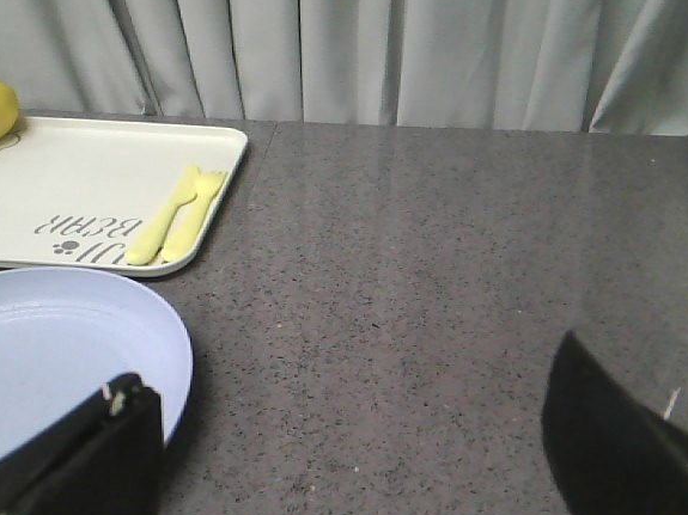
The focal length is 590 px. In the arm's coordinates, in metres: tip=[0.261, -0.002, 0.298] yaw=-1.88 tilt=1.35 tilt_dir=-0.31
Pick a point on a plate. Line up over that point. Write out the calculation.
Plate: pixel (46, 333)
Going straight down, the gripper lands: below the picture
Offset right in the picture ≈ -0.198 m
Offset up in the picture ≈ 0.216 m
Picture right, in the arm's axes = (cos(yaw), sin(yaw)) = (cos(-1.88), sin(-1.88)) = (-0.304, -0.953)
Picture up, in the arm's axes = (-sin(yaw), cos(yaw)) = (0.953, -0.304)
Move = offset right * picture right + offset up * picture up = -0.198 * (-0.304, -0.953) + 0.216 * (0.953, -0.304) = (0.266, 0.123) m
Goal = tip + move = (0.261, -0.002) + (0.266, 0.123) = (0.527, 0.121) m
Distance to move = sqrt(0.266^2 + 0.123^2) = 0.293 m
Lined up already (within 0.02 m)? 0.293 >= 0.02, so no
